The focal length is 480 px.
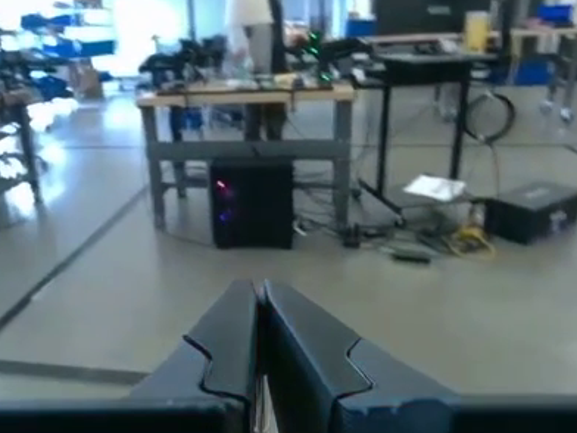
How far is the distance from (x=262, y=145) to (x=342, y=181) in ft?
1.754

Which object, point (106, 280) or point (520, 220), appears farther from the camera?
point (520, 220)

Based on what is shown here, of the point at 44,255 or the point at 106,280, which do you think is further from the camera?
the point at 44,255

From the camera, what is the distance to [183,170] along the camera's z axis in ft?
10.498

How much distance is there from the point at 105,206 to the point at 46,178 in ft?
3.346

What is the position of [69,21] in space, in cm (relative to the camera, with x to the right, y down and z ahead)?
(-235.7, -211.1, 489.6)

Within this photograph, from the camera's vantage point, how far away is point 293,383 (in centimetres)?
8.2

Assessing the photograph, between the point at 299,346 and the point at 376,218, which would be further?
the point at 376,218

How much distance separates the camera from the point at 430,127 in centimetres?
525.4

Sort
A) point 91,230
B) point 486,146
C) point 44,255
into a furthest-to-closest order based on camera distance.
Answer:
point 486,146 > point 91,230 > point 44,255

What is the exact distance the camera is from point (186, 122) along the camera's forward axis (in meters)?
3.189

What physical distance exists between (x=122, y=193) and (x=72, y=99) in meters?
2.905

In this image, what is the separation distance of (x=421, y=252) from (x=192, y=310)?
1.295m

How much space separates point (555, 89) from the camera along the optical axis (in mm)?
5947

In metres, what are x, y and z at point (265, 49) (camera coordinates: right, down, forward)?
(-0.137, -0.941, 2.710)

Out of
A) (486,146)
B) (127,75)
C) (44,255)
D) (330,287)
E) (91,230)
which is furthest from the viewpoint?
(127,75)

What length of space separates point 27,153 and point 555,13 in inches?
225.79

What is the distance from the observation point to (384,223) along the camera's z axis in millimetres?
3008

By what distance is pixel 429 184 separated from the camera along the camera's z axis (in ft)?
10.676

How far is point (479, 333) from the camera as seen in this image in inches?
79.79

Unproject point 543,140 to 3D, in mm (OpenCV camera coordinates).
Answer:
(2382, -716, 4873)

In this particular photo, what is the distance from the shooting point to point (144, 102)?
2637mm

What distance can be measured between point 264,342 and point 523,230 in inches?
117.12
